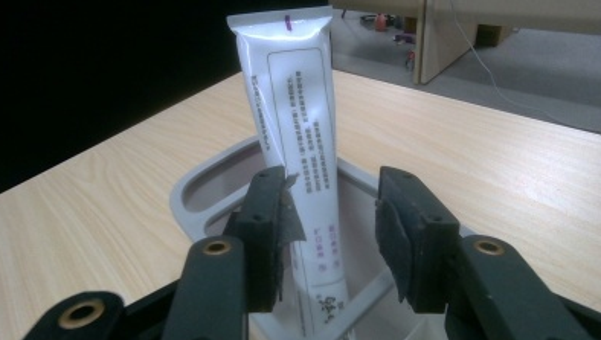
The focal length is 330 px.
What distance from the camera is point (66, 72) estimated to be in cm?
44.8

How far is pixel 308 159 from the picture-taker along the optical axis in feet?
0.431

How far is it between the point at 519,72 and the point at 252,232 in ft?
6.294

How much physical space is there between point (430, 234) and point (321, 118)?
70mm

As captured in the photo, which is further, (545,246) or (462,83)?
(462,83)

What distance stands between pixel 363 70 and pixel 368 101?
1520mm

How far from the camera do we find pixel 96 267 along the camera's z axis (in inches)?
11.30

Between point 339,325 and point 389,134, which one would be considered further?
point 389,134

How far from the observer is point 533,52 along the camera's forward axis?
1.717m

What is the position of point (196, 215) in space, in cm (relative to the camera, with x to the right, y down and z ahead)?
(-4.7, 2.1, 15.1)

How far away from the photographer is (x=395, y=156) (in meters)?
0.336

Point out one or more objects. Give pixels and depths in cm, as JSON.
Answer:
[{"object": "container", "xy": [209, 177], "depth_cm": 18.1}, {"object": "tube", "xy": [295, 102], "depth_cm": 12.6}]

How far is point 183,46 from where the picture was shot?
1.765 ft

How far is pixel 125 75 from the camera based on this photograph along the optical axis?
0.496 metres

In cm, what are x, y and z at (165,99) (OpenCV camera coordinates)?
(-22.3, -11.6, 54.6)

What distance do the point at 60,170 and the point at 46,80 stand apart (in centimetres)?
12.5

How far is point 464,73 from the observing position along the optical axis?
1.653 metres

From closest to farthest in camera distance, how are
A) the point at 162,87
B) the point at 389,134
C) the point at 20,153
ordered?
the point at 389,134 < the point at 20,153 < the point at 162,87
